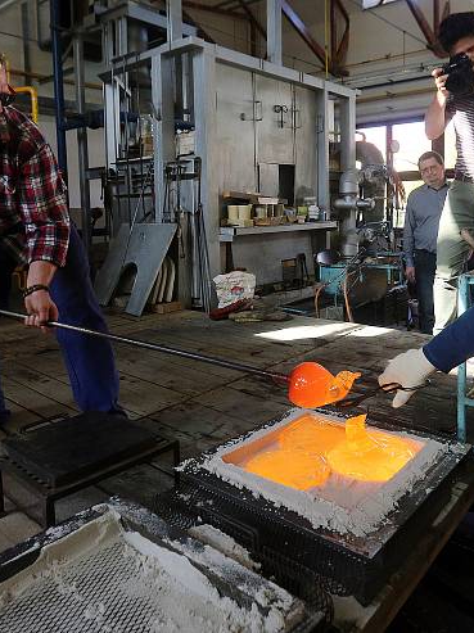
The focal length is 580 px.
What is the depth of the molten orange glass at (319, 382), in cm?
167.6
